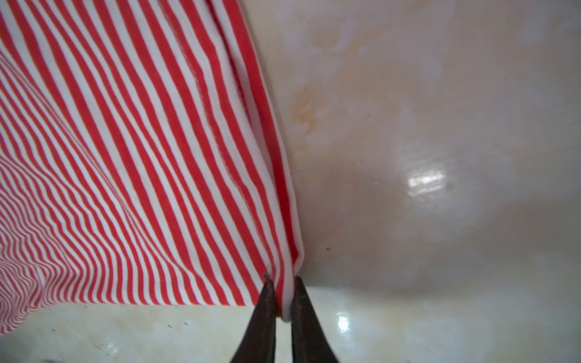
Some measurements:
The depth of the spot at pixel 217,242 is 10.3 centimetres.
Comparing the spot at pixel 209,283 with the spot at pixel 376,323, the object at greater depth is the spot at pixel 209,283.
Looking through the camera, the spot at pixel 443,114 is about 6.2 centimetres away.
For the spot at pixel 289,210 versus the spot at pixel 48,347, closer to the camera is the spot at pixel 289,210.
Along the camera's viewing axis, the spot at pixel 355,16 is 6.1 centimetres out.
